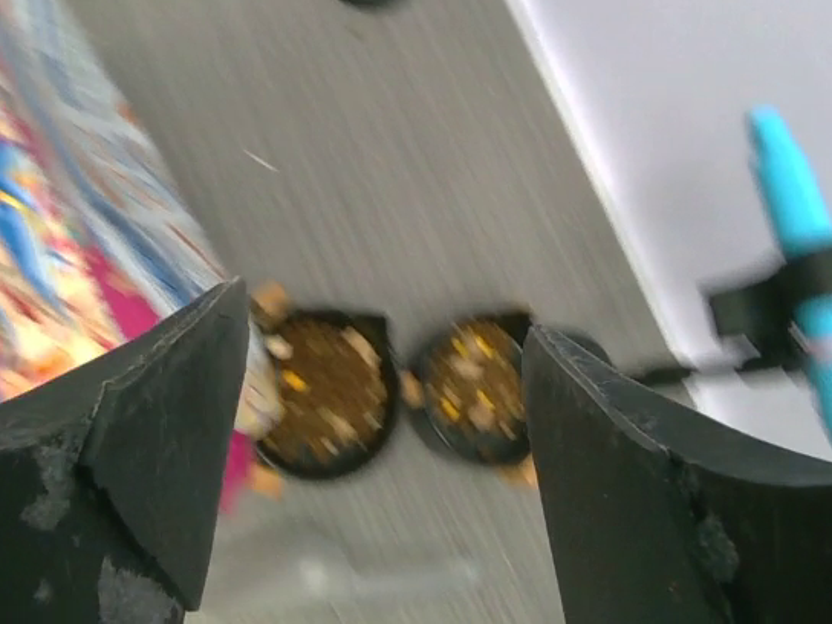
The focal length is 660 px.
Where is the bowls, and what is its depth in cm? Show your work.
Position in the image: (331, 392)
Opposite edges: (322, 480), (338, 311)
Span in the image = √((338 − 322)² + (480 − 311)²) = 170 px
Real span ≈ 12.5 cm
Depth = focal length × real span ÷ span in the image = 660 × 12.5 ÷ 170 = 48.5 cm
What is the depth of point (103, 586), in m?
0.081
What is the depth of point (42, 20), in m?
0.347
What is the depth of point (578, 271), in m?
0.661
